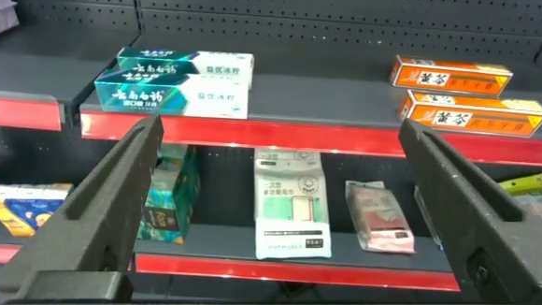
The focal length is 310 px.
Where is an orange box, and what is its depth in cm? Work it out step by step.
Position in the image: (476, 114)
Edge pixels: (472, 132), (475, 97)
Apparent span = sqrt((475 - 472)**2 + (132 - 97)**2) = 35 px
Real span ~ 5.2 cm
Depth = focal length * real span / apparent span = 310 * 5.2 / 35 = 46.1 cm
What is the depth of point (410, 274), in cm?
71.4
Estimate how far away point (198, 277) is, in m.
1.001
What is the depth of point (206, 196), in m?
0.818
